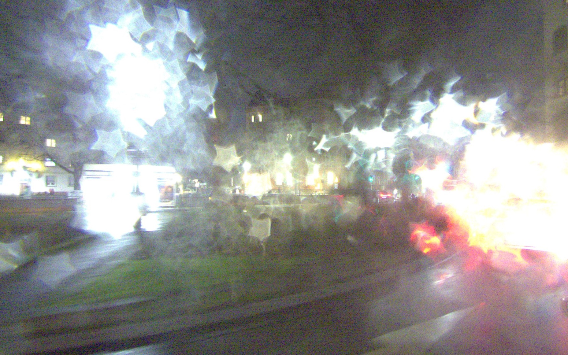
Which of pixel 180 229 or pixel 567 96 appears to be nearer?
pixel 180 229

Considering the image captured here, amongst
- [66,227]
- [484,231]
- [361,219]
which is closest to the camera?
[484,231]

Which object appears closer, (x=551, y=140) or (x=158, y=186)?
(x=158, y=186)

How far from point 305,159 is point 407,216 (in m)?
45.9

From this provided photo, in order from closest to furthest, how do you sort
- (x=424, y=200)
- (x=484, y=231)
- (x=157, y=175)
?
1. (x=484, y=231)
2. (x=424, y=200)
3. (x=157, y=175)

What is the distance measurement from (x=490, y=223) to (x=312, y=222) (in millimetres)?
4208

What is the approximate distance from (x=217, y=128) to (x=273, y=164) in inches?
2013

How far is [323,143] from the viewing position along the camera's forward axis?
53.9 m

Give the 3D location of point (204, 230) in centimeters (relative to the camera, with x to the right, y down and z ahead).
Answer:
(-198, 126, 749)

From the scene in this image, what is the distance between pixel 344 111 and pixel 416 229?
4348 millimetres

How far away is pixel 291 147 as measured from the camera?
5657 centimetres

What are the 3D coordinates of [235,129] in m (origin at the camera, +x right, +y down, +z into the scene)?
(-7.09, -6.84, 44.29)

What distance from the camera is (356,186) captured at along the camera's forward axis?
10.7 meters

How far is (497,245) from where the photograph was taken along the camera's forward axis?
6.16 metres

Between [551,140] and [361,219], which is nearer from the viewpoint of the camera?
[361,219]

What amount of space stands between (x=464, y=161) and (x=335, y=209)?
952 inches

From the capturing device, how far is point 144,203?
11.8 m

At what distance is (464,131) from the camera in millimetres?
76718

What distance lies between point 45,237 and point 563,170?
105 ft

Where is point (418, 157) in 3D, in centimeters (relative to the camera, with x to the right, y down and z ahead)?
(1034, -150, 2326)

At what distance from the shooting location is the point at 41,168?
1883 inches

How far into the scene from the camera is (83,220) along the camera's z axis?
8.31m

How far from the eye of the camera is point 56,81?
18.6 ft
